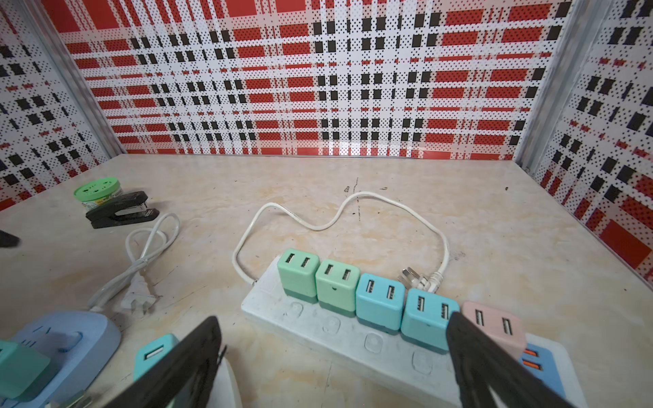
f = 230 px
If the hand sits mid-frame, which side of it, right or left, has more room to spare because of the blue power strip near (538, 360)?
left
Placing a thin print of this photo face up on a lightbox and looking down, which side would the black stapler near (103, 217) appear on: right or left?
left
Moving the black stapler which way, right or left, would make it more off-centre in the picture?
left
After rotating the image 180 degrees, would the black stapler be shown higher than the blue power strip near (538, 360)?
no
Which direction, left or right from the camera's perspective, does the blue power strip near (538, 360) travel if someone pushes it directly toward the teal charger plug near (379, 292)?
left
